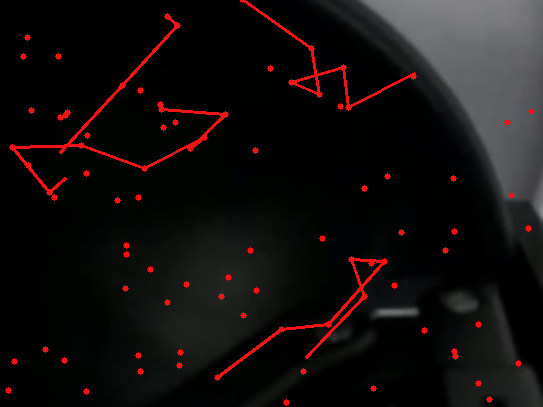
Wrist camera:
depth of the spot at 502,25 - 21.1 centimeters.
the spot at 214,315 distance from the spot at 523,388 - 11.4 centimeters.
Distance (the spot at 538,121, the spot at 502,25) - 2.5 centimeters.
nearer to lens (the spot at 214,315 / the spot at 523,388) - The spot at 523,388.
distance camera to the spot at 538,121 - 21.7 centimeters.
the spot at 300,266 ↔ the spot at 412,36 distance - 6.4 centimeters.
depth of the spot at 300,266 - 19.9 centimeters.
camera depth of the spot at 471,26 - 21.3 centimeters.
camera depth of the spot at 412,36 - 21.8 centimeters.
